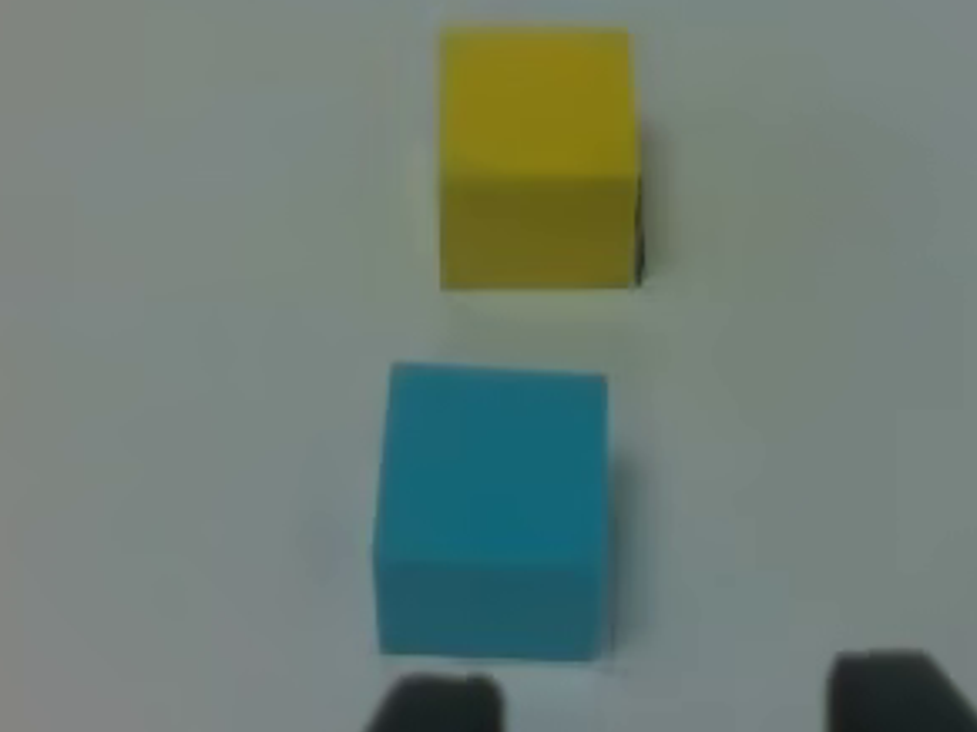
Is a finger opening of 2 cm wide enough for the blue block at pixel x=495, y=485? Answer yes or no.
No.

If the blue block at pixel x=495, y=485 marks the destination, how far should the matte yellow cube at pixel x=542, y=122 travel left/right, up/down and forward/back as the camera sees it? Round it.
Left: 1 cm, down: 7 cm, back: 5 cm.

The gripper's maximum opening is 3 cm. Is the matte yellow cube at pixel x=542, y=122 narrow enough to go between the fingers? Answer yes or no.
No.

